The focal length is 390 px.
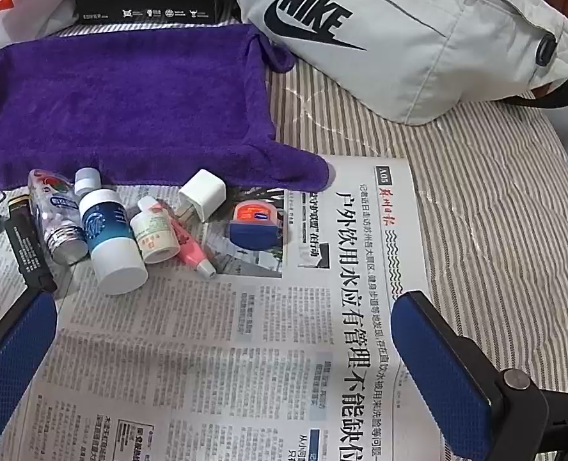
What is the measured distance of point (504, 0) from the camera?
25.3cm

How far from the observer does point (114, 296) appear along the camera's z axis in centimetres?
26.7

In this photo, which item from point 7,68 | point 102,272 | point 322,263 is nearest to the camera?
point 102,272

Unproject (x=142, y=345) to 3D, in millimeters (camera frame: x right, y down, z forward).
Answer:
(-92, 79, 243)

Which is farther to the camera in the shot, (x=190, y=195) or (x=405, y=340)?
(x=190, y=195)

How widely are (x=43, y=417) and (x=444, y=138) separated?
1.447 feet

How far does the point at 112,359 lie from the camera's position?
23.4cm

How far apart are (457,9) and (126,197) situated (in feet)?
1.101

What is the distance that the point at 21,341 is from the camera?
3.13 inches

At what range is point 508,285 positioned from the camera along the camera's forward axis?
30.4 cm

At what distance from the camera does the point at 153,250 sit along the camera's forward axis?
257mm

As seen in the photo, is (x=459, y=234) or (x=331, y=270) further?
(x=459, y=234)

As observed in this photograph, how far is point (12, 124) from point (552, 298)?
22.71 inches

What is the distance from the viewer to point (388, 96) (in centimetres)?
37.4

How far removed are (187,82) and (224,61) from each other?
5.5 cm

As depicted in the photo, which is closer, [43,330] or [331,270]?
[43,330]

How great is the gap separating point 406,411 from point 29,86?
508 mm

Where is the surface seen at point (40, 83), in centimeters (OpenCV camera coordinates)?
(-29.0, -17.3, 38.2)

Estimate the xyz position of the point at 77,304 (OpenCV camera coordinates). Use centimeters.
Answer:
(-14.9, 5.8, 25.7)

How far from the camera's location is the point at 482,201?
0.351m

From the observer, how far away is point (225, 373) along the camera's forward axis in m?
0.238

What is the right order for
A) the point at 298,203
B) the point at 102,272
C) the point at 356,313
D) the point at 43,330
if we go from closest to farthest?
the point at 43,330 < the point at 102,272 < the point at 356,313 < the point at 298,203

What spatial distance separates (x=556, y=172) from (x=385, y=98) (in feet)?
0.791
